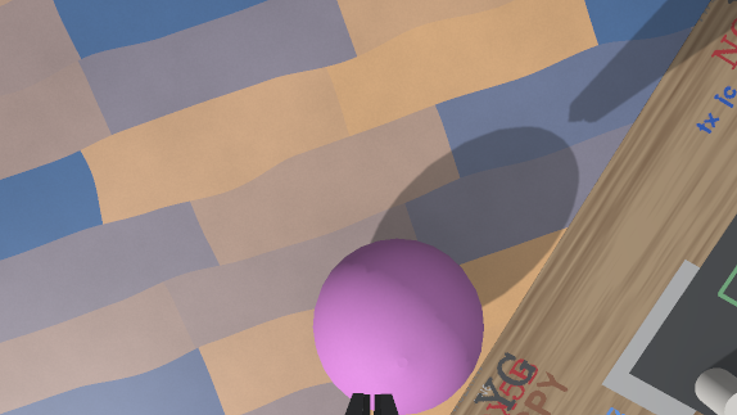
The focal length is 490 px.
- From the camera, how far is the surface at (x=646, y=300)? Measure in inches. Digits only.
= 7.6
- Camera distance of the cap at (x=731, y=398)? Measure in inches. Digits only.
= 7.1
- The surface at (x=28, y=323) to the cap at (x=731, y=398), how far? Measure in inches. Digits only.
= 10.7
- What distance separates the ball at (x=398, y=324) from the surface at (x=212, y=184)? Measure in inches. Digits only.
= 3.7
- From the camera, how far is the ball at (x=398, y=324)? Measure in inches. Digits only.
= 5.4
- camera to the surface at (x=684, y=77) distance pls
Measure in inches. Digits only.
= 7.0
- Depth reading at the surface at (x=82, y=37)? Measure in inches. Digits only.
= 7.1
